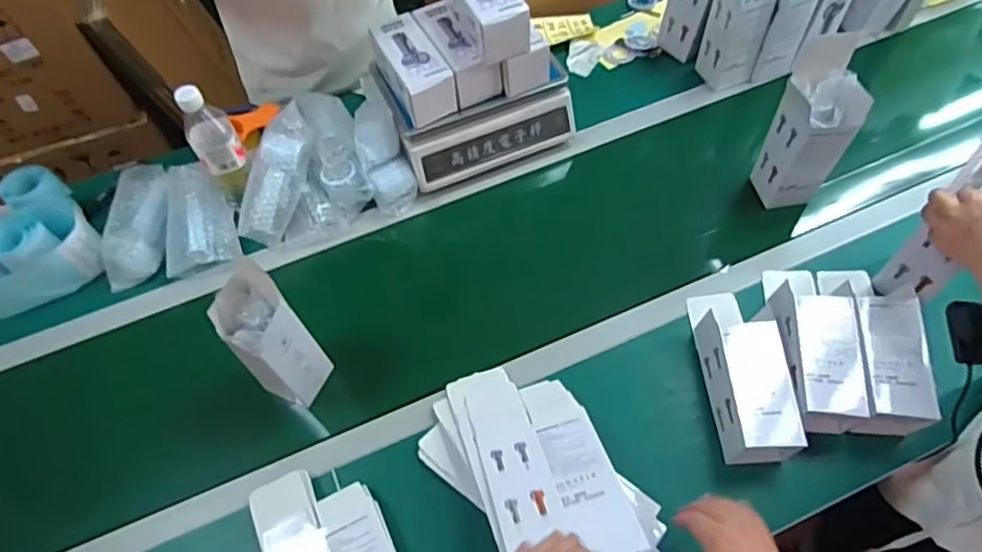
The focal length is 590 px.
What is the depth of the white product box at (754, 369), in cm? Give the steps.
Endpoints: (725, 293), (768, 463)
Actual size ≈ 22.7 cm
Size in pixels = √((768 - 725)² + (463 - 293)²) = 175 px
Distance = focal length · actual size / size in pixels = 590 · 22.7 / 175 = 76.5 cm
